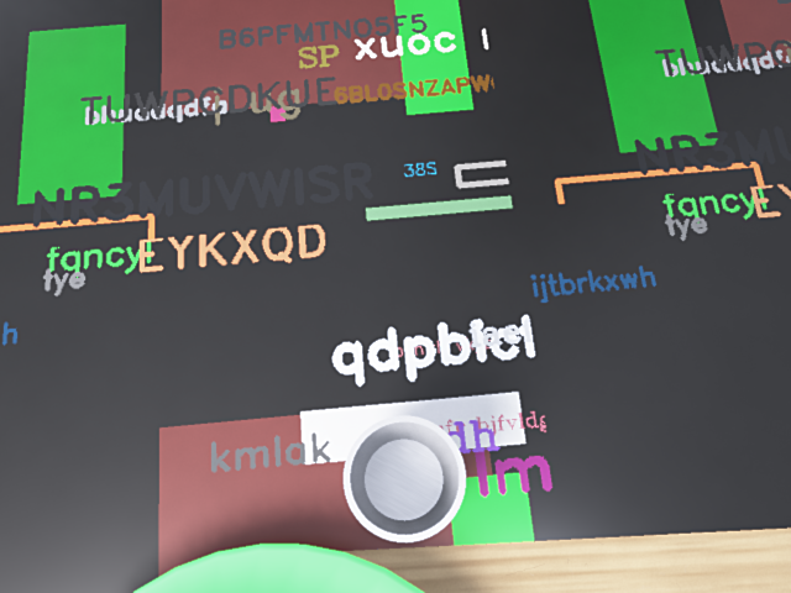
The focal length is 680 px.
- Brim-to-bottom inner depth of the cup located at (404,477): 1.7 inches
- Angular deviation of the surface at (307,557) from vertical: 65 degrees
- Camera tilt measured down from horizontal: 74 degrees
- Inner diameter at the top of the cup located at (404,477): 1.9 inches
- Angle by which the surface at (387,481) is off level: 0 degrees
